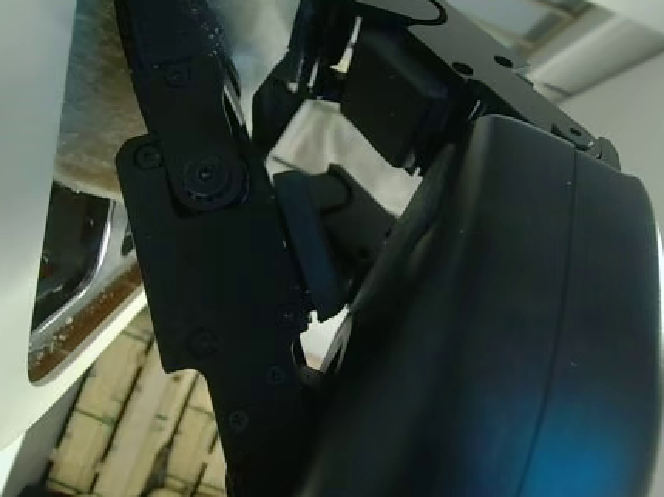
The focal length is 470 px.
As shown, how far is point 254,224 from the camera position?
0.075 metres

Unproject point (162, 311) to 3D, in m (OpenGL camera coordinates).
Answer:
(-0.026, -0.010, -0.072)

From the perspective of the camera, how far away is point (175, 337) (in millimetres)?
72

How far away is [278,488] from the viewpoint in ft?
0.229

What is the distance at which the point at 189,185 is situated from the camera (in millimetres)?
74

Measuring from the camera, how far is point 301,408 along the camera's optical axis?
0.234ft

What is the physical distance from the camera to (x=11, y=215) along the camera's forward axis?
0.076 m

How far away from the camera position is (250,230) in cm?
7.5

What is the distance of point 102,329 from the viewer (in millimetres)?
133

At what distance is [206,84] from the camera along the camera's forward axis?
7.7 cm
